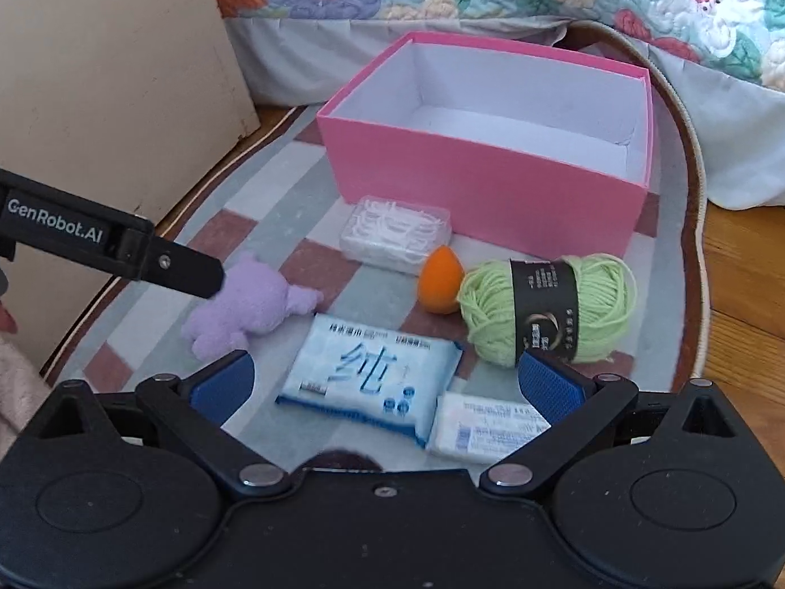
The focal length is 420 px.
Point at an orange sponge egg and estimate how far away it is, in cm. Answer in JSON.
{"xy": [440, 280], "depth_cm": 31.6}
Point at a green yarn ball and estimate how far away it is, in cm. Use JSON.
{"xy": [552, 307], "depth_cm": 25.2}
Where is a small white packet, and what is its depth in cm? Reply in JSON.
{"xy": [487, 429], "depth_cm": 25.1}
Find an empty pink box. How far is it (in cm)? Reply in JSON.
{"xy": [479, 183], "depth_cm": 32.6}
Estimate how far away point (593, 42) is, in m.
0.412
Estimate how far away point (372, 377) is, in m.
0.288
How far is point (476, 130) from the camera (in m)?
0.483
